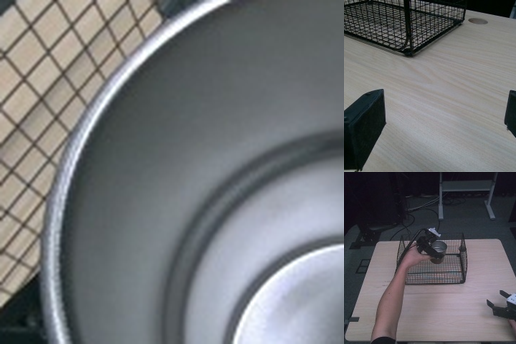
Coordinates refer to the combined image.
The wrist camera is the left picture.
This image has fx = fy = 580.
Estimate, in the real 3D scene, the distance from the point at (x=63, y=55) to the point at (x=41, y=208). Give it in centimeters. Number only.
9.2
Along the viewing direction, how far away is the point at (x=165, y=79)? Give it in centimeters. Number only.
7.4
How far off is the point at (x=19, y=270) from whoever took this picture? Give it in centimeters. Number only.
30.3
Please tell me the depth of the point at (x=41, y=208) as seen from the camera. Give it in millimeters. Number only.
318
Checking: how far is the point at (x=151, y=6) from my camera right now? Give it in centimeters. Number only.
35.5
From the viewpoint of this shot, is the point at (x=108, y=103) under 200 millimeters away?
Yes.
